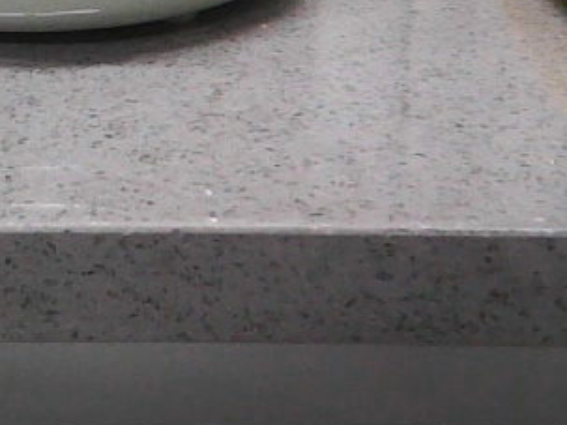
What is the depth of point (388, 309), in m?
0.261
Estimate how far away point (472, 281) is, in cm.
25.7
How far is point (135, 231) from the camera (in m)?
0.255
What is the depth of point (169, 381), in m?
0.296
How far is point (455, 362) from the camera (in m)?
0.294
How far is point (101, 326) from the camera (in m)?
0.264
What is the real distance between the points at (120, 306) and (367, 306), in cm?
7.0
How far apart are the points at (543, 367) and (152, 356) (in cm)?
12.5
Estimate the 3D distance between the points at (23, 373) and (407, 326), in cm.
12.3
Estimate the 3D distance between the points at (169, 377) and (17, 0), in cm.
14.3
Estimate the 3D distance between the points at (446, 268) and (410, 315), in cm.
1.8
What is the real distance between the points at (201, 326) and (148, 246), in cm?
3.0
